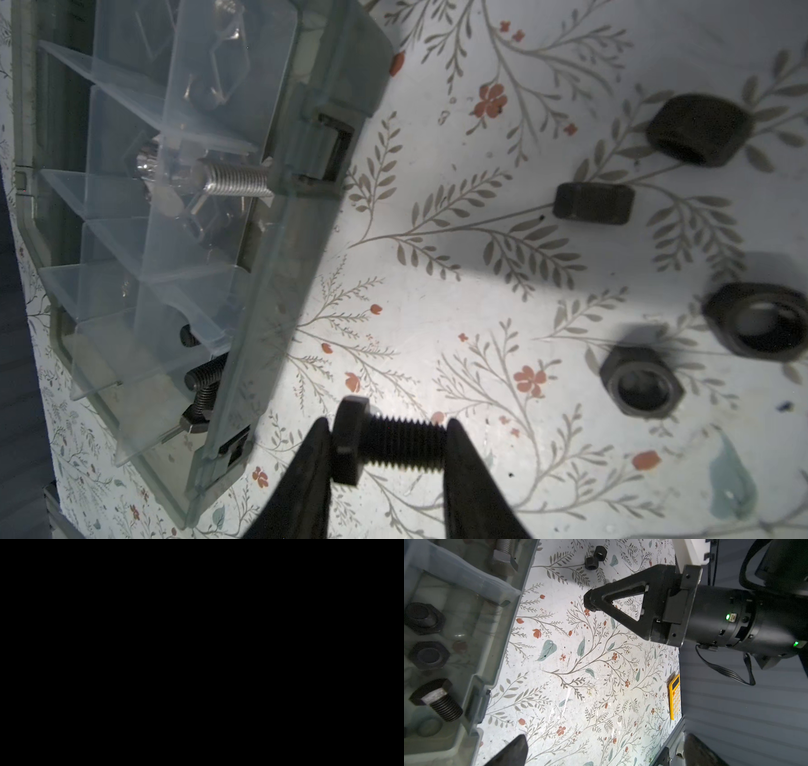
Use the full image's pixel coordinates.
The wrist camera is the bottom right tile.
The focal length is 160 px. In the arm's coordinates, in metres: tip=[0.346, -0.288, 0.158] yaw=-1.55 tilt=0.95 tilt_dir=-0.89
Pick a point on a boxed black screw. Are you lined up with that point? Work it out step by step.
Boxed black screw: pixel (437, 700)
Spot straight below the gripper: (515, 703)
Gap right in the image ≈ -0.066 m
Gap up in the image ≈ 0.018 m
Image right, in the arm's axes = (cos(yaw), sin(yaw)) = (cos(-1.55), sin(-1.55)) = (0.021, -1.000)
Image up, in the arm's axes = (-sin(yaw), cos(yaw)) = (1.000, 0.021)
Move = gap right × image right + gap up × image up = -0.066 × (0.021, -1.000) + 0.018 × (1.000, 0.021) = (0.017, 0.066) m
Goal = tip + move = (0.346, -0.288) + (0.017, 0.066) = (0.363, -0.222) m
Length of the move = √(0.017² + 0.066²) = 0.068 m
Lined up (within 0.02 m)? 0.068 ≥ 0.02, so no
